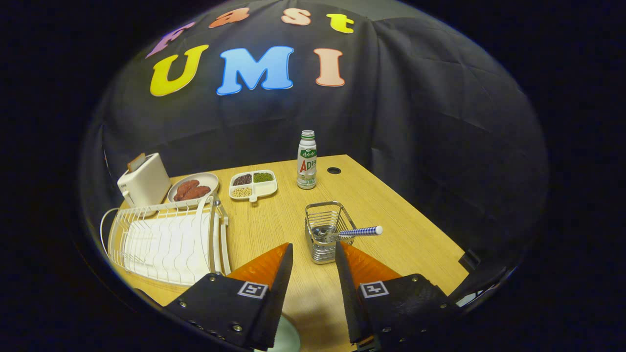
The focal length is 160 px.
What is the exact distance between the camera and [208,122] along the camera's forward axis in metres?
0.547

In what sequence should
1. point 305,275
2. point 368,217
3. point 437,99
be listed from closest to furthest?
point 305,275 < point 368,217 < point 437,99

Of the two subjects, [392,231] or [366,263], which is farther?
[392,231]

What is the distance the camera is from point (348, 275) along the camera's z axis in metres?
0.085

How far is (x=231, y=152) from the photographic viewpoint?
0.669 m

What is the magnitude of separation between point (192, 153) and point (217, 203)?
0.499 metres

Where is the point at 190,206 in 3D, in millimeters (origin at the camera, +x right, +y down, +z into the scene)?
(-335, 72, 322)

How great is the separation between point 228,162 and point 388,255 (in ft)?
2.490

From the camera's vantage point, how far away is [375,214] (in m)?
0.399

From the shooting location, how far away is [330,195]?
18.55 inches

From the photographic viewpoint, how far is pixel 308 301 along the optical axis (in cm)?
19.1

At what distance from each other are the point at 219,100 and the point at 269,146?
0.368 metres

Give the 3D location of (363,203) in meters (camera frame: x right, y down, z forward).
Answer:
(0.133, 0.069, 0.440)

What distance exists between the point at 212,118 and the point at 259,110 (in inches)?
8.96

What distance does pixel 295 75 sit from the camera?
0.612 m

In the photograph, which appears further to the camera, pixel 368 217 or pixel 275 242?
pixel 368 217

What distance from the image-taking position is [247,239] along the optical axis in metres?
0.303
